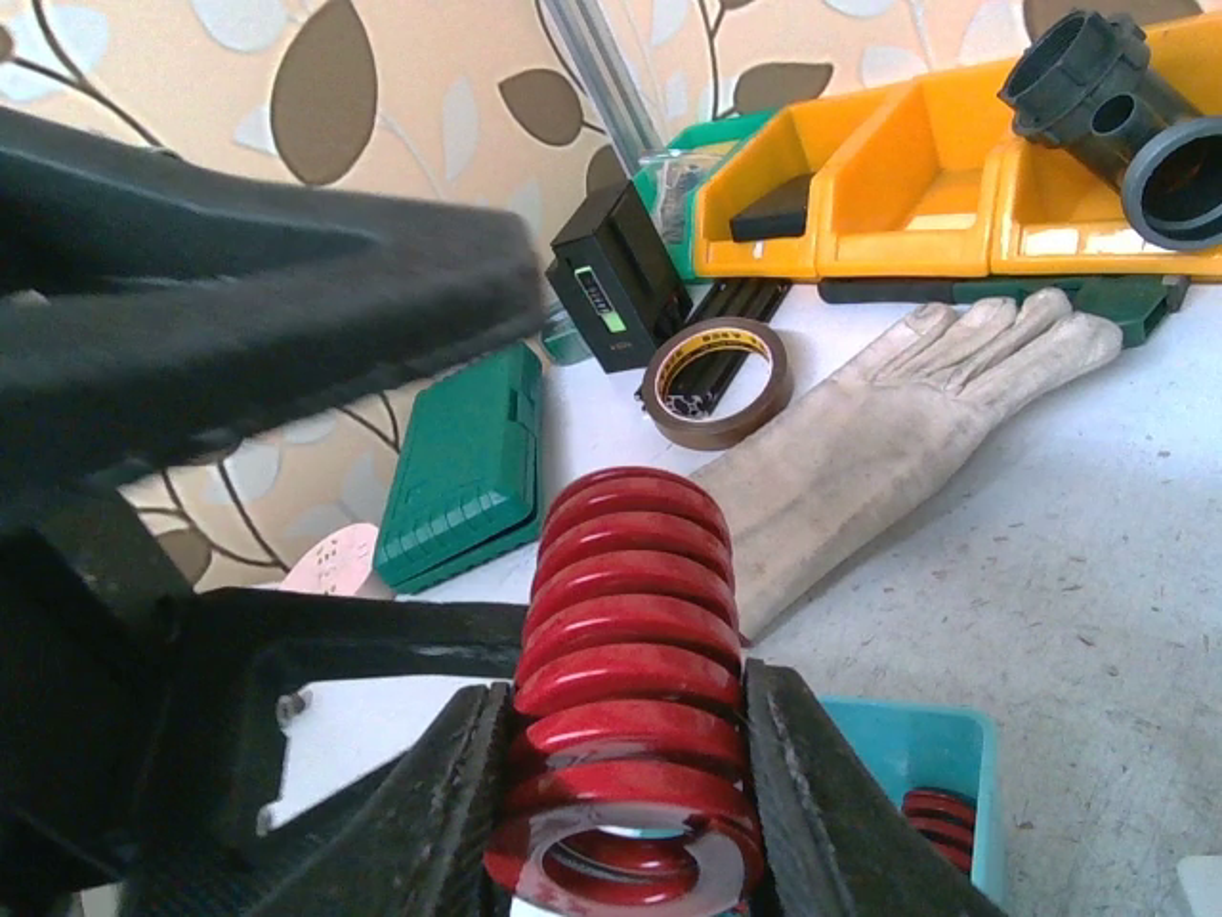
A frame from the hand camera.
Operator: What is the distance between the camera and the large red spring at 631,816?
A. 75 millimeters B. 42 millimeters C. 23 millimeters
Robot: A
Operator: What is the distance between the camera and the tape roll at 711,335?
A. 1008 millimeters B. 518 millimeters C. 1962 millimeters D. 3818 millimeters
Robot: B
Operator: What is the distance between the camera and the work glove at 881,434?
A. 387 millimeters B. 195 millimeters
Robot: A
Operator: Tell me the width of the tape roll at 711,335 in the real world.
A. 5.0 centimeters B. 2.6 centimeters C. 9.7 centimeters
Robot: C
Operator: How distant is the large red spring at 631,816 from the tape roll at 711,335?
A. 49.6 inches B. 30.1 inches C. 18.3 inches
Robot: C
